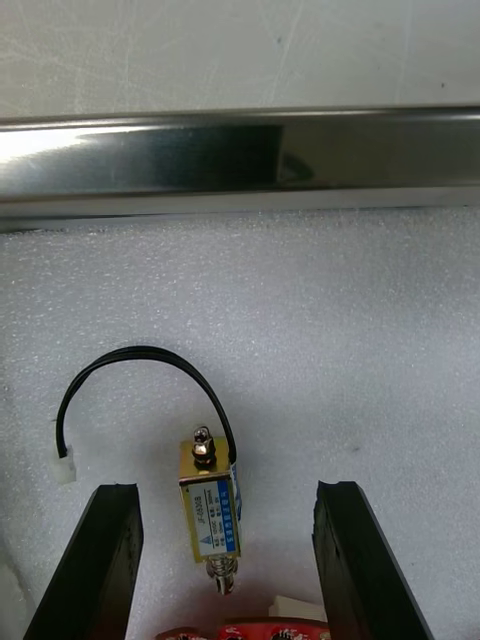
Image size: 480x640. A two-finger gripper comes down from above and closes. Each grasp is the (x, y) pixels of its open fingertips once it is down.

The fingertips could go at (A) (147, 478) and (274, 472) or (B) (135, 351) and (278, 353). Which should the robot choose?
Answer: A

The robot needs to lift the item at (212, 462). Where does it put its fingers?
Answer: [[146, 477], [275, 464]]

